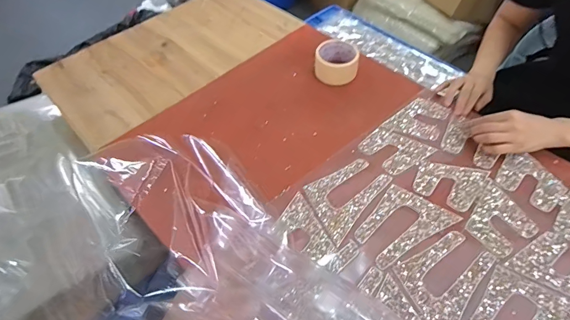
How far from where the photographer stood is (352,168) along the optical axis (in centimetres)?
68.8

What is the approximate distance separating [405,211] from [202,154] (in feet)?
1.32

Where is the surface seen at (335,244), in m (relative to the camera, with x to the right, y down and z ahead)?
(0.079, 0.132, 0.601)

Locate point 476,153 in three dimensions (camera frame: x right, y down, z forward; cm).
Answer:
(34.9, -1.2, 69.7)

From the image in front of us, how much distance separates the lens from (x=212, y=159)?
0.35 metres

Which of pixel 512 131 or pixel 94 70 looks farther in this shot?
pixel 94 70

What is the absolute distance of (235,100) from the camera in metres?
0.81

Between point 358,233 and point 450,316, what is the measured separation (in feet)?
0.55

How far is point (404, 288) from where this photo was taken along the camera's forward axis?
556 millimetres

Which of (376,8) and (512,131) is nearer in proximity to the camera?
(512,131)

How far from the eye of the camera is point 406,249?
590mm

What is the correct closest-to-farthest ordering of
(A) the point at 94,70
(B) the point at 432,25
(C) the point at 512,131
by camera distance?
1. (C) the point at 512,131
2. (A) the point at 94,70
3. (B) the point at 432,25

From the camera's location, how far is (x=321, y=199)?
650 mm

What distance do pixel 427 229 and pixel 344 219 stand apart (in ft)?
0.43

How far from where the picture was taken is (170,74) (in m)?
0.92

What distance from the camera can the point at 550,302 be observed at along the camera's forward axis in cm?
53.4

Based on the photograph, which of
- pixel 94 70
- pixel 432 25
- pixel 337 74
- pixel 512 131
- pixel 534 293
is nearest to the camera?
pixel 534 293

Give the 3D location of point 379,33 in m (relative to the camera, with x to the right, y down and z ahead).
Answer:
(0.353, -0.473, 1.431)

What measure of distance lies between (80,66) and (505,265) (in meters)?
0.96

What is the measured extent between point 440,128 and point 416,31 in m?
1.28

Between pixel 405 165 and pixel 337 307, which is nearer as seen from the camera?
pixel 337 307

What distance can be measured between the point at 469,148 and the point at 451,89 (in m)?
0.14

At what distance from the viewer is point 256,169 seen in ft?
2.28
